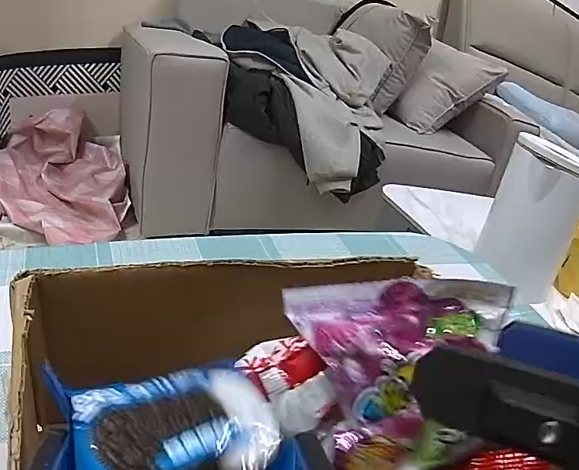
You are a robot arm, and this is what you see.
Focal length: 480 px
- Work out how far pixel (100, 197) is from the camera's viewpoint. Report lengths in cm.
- About 136.3 centimetres.
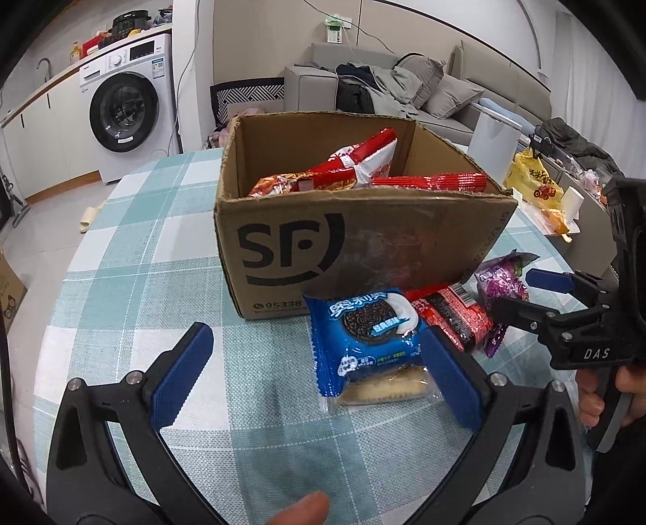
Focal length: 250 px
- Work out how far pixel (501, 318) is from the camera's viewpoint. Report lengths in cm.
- About 13.4 centimetres.
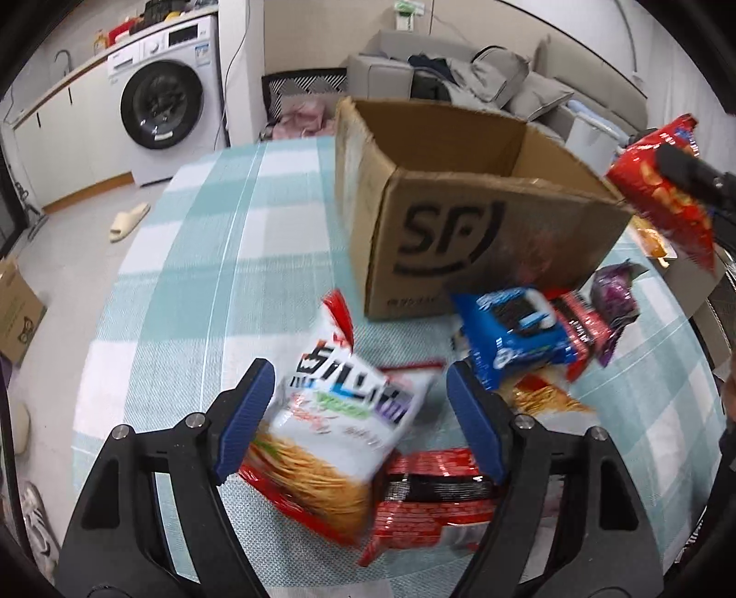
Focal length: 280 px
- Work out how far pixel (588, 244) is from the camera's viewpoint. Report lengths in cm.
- About 16.0 centimetres.
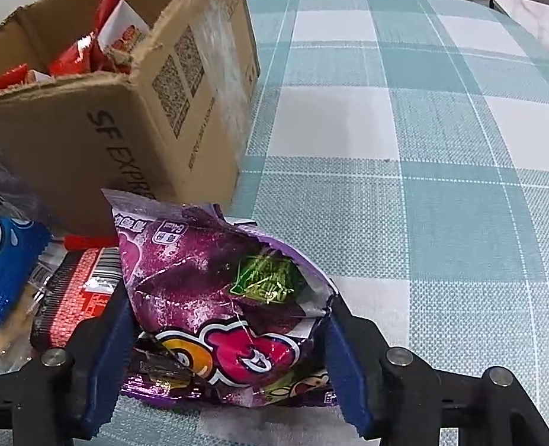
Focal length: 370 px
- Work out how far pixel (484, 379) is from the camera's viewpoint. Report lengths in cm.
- About 7.0 centimetres.
